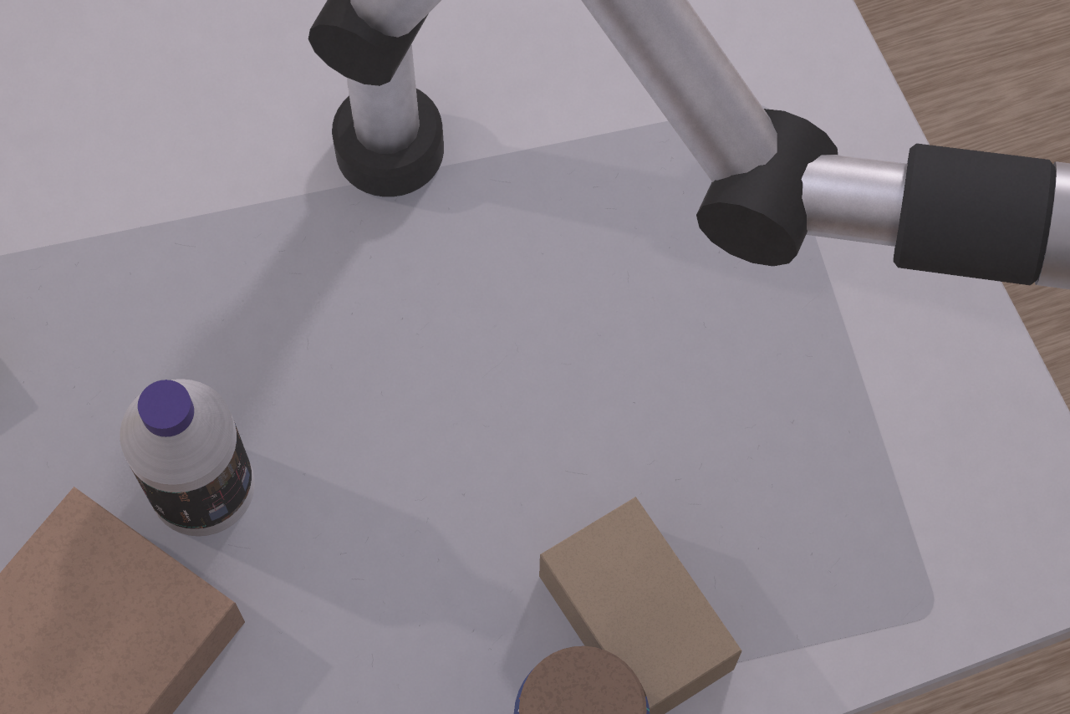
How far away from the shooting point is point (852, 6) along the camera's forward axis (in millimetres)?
1334

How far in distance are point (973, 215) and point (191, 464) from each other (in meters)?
0.462

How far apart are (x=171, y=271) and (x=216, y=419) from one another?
19.2 centimetres

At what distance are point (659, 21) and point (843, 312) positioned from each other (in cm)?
36.2

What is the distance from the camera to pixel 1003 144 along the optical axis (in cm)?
205.3

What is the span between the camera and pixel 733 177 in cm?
96.4

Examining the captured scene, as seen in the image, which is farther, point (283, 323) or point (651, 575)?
point (283, 323)

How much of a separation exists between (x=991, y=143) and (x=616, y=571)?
110.3cm

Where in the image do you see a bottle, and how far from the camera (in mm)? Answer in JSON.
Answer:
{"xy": [188, 456], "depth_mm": 1076}

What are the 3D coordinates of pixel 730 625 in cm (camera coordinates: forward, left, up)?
(115.1, -12.0, -16.6)

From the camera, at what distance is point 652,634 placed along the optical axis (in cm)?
110.0

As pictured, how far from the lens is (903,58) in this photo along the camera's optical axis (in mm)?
2097

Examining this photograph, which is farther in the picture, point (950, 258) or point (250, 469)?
point (250, 469)

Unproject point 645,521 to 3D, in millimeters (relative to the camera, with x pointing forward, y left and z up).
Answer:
(1128, -67, -99)

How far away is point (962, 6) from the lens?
2125 millimetres

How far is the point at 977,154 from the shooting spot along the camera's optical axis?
956 mm

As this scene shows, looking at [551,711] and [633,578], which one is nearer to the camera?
[551,711]

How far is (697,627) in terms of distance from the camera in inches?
43.40
